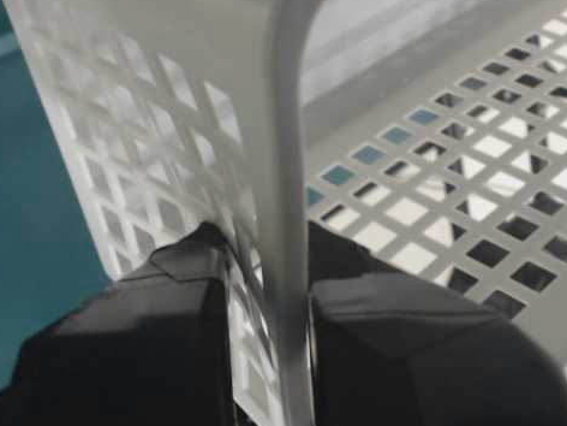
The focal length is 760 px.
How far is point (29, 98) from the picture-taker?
55.9 centimetres

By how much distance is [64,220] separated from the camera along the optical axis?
61.4cm

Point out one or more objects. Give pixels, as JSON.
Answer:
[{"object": "basket", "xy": [167, 72]}]

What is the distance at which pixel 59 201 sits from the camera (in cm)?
60.6

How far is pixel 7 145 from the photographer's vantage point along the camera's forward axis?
55.7 centimetres

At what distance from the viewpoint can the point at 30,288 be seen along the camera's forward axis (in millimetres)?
608

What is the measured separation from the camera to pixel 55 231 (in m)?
0.611
